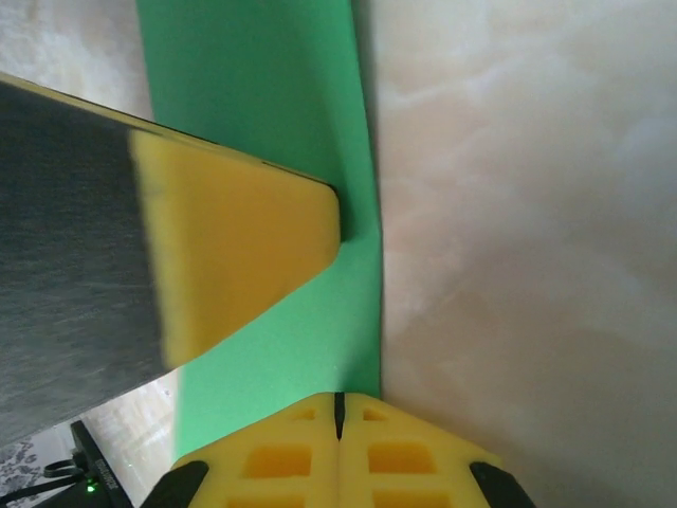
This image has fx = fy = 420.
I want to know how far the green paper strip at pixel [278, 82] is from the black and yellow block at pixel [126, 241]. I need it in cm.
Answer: 5.4 cm
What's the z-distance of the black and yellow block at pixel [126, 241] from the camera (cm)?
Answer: 5.6 cm
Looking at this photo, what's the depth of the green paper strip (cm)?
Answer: 9.2 cm
